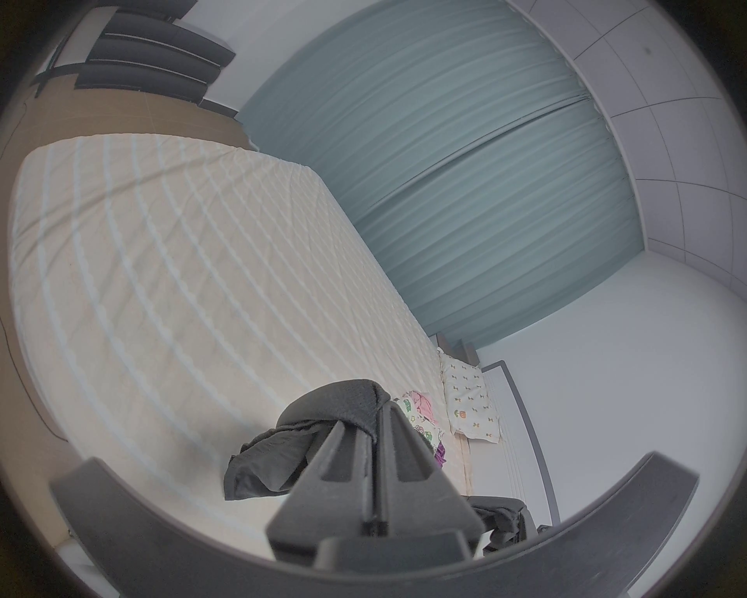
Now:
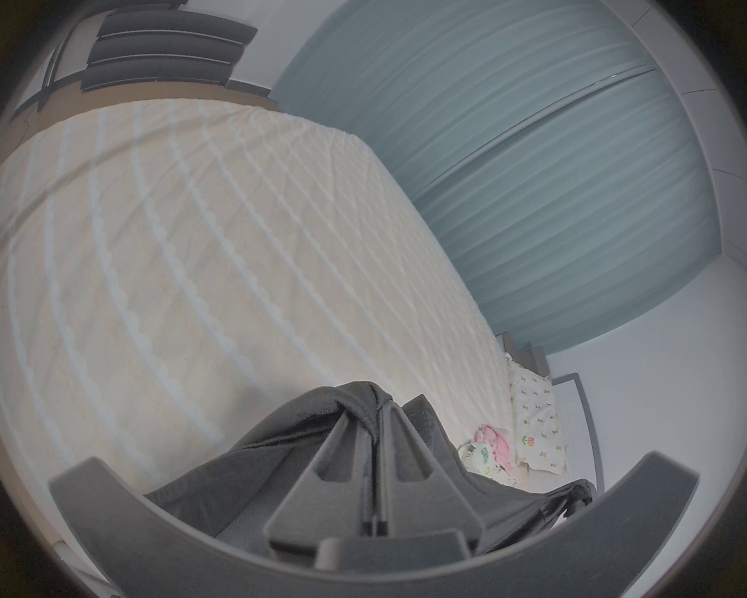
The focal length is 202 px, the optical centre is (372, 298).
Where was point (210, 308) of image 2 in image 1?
[226, 283]
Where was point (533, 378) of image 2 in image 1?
[463, 366]
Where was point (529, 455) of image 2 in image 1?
[463, 425]
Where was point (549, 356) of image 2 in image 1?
[478, 350]
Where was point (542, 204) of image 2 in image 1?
[462, 224]
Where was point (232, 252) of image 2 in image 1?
[235, 254]
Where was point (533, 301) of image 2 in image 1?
[459, 304]
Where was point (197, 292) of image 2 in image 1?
[219, 274]
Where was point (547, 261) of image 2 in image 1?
[467, 269]
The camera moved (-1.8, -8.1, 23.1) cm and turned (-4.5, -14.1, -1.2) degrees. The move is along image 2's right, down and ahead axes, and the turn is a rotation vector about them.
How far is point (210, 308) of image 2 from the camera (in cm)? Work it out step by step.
In image 1: (226, 283)
Lens distortion: too large to triangulate
Estimated depth ≈ 19.8 cm
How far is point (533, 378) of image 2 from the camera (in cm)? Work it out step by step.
In image 1: (463, 366)
Lens distortion: too large to triangulate
Estimated depth ≈ 105.7 cm
